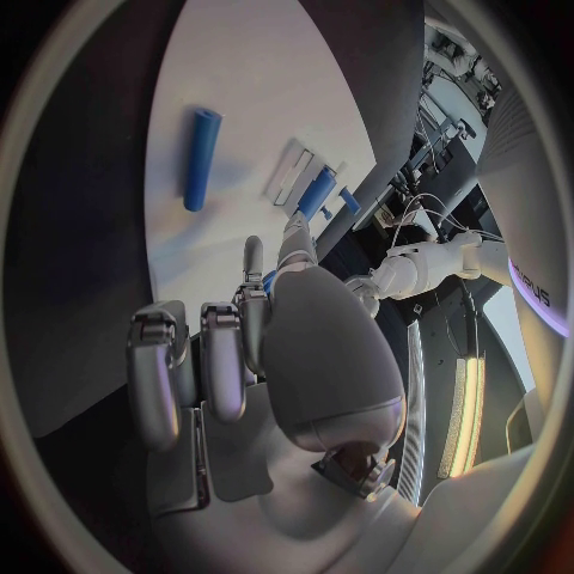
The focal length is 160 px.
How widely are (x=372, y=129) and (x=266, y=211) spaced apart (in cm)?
19.8

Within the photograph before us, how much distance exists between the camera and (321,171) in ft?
0.490

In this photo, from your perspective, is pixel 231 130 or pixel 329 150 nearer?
pixel 231 130

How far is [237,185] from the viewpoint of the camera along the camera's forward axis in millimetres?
122

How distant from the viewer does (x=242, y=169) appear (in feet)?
0.367

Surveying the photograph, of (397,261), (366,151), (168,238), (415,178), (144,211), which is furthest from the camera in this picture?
(415,178)

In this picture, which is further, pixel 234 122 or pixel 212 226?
pixel 212 226

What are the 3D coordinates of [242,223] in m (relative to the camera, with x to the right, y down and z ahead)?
(-0.043, -0.054, 0.163)

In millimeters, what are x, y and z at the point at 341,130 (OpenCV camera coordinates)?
(67, -143, 145)

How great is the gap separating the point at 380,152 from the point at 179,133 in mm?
371

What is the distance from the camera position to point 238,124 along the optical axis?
3.22 inches

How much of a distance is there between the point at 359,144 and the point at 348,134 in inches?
1.88

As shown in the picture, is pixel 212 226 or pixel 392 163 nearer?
pixel 212 226

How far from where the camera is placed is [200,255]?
0.497ft

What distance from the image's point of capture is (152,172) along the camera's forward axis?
0.215 ft

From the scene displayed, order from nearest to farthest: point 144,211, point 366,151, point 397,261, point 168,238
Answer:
point 144,211
point 168,238
point 366,151
point 397,261

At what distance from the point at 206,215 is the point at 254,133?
2.57 inches

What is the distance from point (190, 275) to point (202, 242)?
1.63 inches

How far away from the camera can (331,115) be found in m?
0.119

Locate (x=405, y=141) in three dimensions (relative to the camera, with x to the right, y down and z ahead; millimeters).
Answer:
(349, -328, 304)

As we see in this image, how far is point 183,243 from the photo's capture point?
123 mm

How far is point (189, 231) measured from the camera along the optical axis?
0.392 ft

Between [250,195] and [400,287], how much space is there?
38.2 cm
